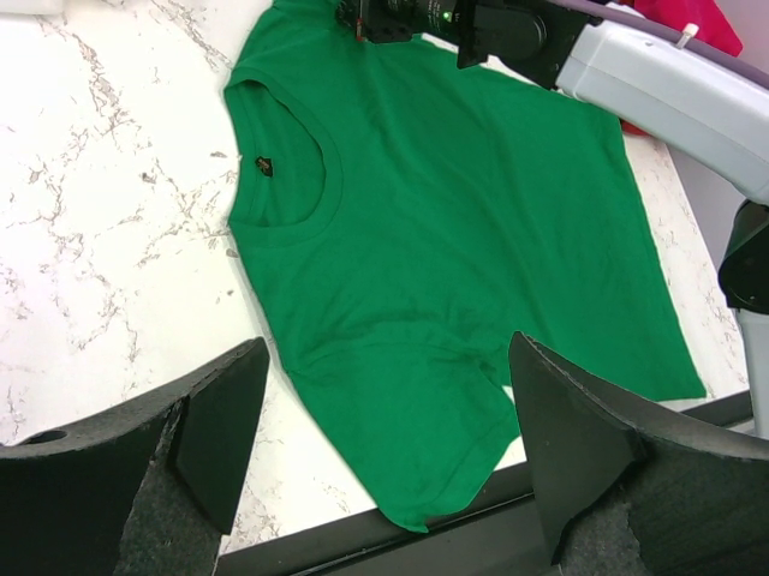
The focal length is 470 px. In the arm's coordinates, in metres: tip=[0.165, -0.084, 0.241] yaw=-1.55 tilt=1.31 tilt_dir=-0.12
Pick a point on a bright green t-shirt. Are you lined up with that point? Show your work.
Bright green t-shirt: at (430, 209)
Where the gripper would land, going straight down: (238, 427)
Gap right in the picture ≈ 0.168 m
Gap up in the picture ≈ 0.226 m
Picture right, in the arm's axes = (cos(yaw), sin(yaw)) = (cos(-1.55), sin(-1.55)) = (0.021, -1.000)
Picture up, in the arm's axes = (-sin(yaw), cos(yaw)) = (1.000, 0.021)
Move = gap right × picture right + gap up × picture up = 0.168 × (0.021, -1.000) + 0.226 × (1.000, 0.021) = (0.230, -0.163) m
Target = tip + move = (0.165, -0.084) + (0.230, -0.163) = (0.395, -0.247) m
Length of the move = √(0.230² + (-0.163)²) = 0.282 m
Lined up (within 0.02 m)? 0.282 ≥ 0.02, so no
